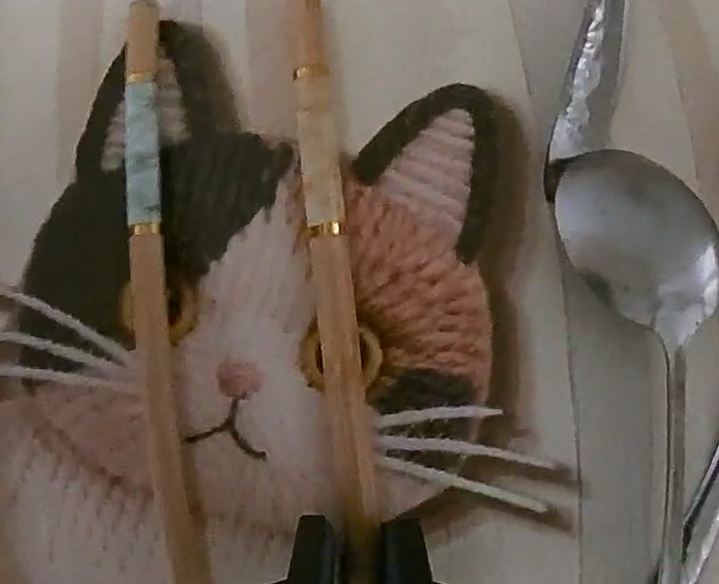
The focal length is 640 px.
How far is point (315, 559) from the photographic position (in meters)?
0.100

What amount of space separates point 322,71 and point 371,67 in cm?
1.0

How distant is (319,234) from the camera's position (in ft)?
0.402

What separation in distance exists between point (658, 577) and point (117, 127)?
0.499 feet

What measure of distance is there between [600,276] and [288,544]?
81 mm

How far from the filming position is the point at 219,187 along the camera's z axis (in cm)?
12.3

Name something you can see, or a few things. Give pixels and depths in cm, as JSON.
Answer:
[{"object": "knitted cat", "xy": [248, 487], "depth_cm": 12.0}, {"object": "gold-banded chopstick", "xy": [330, 249], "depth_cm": 12.2}]

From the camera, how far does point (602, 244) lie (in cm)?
11.9

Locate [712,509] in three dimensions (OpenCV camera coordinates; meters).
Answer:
(0.080, 0.047, 0.121)

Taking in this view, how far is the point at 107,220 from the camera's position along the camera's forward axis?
123 mm

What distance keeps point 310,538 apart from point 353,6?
106 millimetres

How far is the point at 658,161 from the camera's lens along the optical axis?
0.126 meters

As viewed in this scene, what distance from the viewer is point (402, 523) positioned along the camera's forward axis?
11.3cm

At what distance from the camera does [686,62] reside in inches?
5.01

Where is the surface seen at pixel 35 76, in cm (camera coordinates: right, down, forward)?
(-7.2, -5.0, 12.4)
